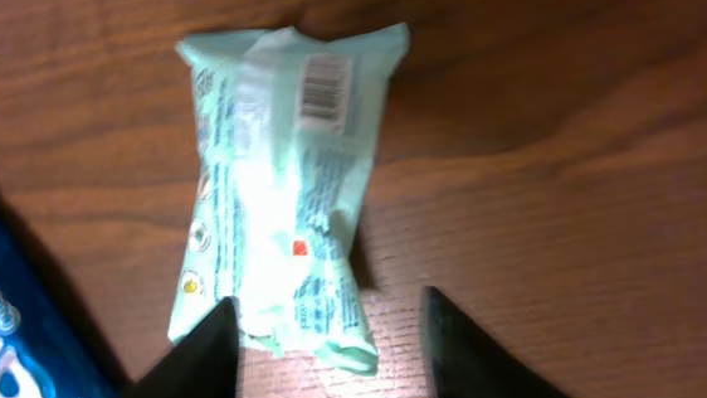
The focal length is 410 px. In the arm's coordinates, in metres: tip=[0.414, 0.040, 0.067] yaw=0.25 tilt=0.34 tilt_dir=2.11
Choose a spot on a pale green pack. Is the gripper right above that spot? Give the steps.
Pale green pack: pixel (289, 90)
Where the gripper would land: (334, 266)
Gap right in the image ≈ -0.015 m
Gap up in the image ≈ 0.059 m
Image right, in the arm's axes = (cos(yaw), sin(yaw)) = (cos(0.25), sin(0.25)) = (0.969, 0.247)
Image up, in the arm's axes = (-sin(yaw), cos(yaw)) = (-0.247, 0.969)
Move = gap right × image right + gap up × image up = -0.015 × (0.969, 0.247) + 0.059 × (-0.247, 0.969) = (-0.029, 0.053) m
Target = tip + move = (0.414, 0.040) + (-0.029, 0.053) = (0.385, 0.093) m
Distance to move = √((-0.029)² + 0.053²) = 0.060 m
Lined up (within 0.02 m)? 0.060 ≥ 0.02, so no
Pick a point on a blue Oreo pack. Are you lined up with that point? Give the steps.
Blue Oreo pack: pixel (29, 368)
Where the gripper would land: (334, 266)
Gap right in the image ≈ -0.123 m
Gap up in the image ≈ -0.050 m
Image right, in the arm's axes = (cos(yaw), sin(yaw)) = (cos(0.25), sin(0.25)) = (0.969, 0.247)
Image up, in the arm's axes = (-sin(yaw), cos(yaw)) = (-0.247, 0.969)
Move = gap right × image right + gap up × image up = -0.123 × (0.969, 0.247) + (-0.050) × (-0.247, 0.969) = (-0.107, -0.079) m
Target = tip + move = (0.414, 0.040) + (-0.107, -0.079) = (0.307, -0.039) m
Distance to move = √((-0.107)² + (-0.079)²) = 0.133 m
Lined up (within 0.02 m)? 0.133 ≥ 0.02, so no
